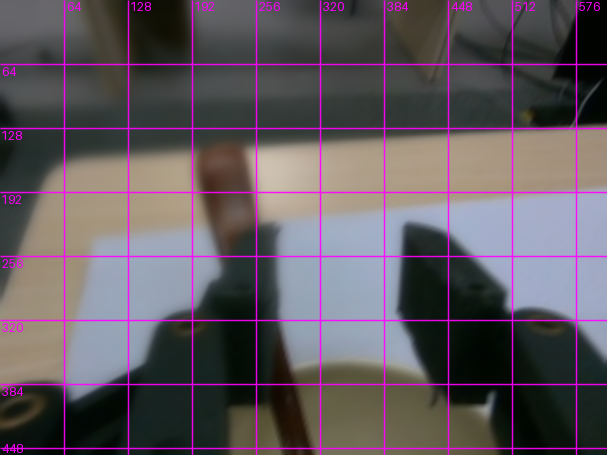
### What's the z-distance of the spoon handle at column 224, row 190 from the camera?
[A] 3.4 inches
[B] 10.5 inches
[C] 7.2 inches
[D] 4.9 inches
[D]

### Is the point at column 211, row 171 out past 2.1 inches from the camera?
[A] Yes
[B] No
[A]

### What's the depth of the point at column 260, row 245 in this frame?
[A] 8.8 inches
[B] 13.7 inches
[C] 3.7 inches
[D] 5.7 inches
[C]

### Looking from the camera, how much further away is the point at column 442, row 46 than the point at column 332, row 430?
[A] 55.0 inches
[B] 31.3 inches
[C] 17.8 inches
[A]

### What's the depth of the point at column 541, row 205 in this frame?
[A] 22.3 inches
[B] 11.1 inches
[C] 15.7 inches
[B]

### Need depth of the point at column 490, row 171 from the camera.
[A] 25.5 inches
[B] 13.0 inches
[B]

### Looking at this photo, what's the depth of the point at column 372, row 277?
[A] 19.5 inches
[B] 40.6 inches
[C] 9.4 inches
[C]

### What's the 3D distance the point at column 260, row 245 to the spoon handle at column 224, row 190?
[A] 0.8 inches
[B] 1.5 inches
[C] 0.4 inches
[B]

